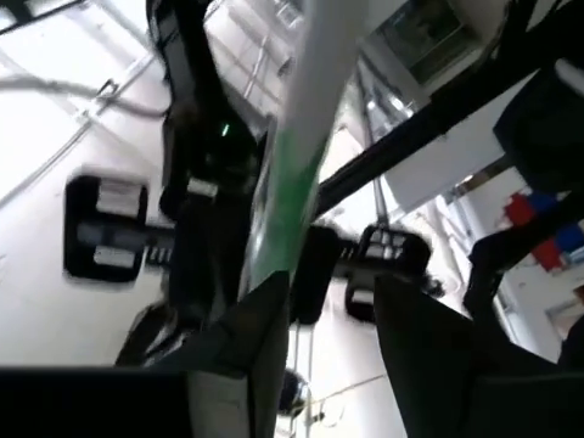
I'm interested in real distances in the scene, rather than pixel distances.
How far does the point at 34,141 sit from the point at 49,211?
1.529 ft

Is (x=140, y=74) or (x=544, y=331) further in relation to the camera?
(x=544, y=331)

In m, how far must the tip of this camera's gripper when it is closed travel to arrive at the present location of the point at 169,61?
0.32

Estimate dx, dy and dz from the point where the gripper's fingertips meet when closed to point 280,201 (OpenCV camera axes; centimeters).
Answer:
(-1.5, -2.4, 0.2)

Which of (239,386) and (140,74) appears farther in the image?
(140,74)

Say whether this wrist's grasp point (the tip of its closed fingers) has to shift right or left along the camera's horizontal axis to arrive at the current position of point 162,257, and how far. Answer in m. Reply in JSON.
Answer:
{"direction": "left", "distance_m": 0.079}

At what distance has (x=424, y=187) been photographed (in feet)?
14.12

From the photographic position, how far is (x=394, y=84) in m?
5.70

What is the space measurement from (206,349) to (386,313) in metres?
0.05

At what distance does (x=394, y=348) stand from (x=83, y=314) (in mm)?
2346

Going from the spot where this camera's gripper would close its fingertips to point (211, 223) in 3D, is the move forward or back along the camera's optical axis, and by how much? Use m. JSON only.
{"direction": "forward", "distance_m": 0.071}

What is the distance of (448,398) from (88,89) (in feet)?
10.73

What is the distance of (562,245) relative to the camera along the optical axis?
2.97m

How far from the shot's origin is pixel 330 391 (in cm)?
291.7

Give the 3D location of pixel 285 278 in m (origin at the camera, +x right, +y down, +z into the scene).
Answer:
(-0.002, 0.015, 0.101)

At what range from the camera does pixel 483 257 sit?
0.57m

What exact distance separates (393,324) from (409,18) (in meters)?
6.33

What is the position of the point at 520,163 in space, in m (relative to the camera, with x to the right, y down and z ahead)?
(1.093, -0.266, 1.872)

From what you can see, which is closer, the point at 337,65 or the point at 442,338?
the point at 442,338

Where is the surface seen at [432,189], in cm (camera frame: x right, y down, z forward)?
(152.4, -32.4, 426.7)

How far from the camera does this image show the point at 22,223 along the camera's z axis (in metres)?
2.08

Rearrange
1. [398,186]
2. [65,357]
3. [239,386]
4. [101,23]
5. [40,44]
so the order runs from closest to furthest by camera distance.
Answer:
[239,386]
[65,357]
[40,44]
[101,23]
[398,186]

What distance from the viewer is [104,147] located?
2740mm

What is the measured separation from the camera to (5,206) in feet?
6.73

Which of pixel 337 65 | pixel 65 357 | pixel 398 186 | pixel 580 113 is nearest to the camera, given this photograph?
pixel 337 65

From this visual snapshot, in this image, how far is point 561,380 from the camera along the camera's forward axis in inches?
1.64

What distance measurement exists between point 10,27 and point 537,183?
97.67 inches
